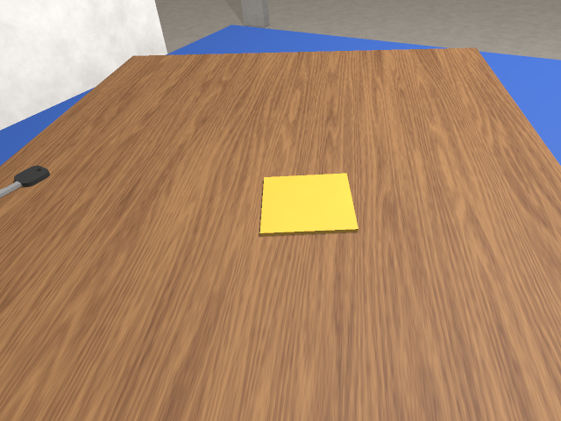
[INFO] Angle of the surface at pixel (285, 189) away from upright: 90 deg
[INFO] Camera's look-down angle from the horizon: 39 deg
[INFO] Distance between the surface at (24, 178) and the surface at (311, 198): 228 mm
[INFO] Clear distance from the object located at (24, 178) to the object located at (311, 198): 177 mm
